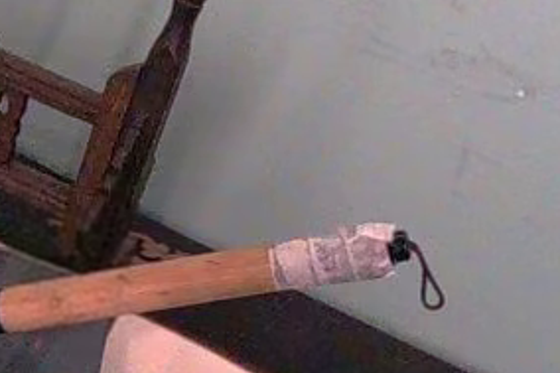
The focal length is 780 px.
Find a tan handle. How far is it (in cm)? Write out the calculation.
Pixel: (357, 253)
Endpoints: (193, 256), (200, 303)
Apparent span = sqrt((200 - 193)**2 + (303 - 256)**2) = 48 px
Physical span ~ 1.3 cm
Depth = focal length * physical span / apparent span = 780 * 1.3 / 48 = 21.1 cm
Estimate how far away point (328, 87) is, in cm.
40.9
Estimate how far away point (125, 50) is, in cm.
43.3
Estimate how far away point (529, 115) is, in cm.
38.7
